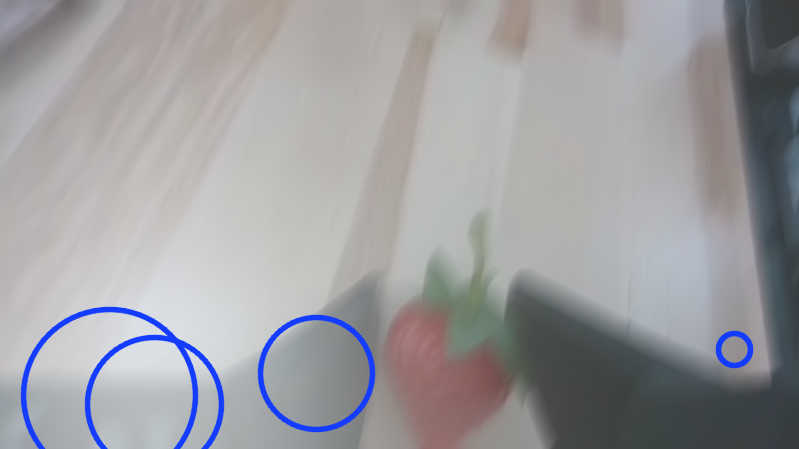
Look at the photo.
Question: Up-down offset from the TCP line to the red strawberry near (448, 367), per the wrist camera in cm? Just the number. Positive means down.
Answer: 0.3

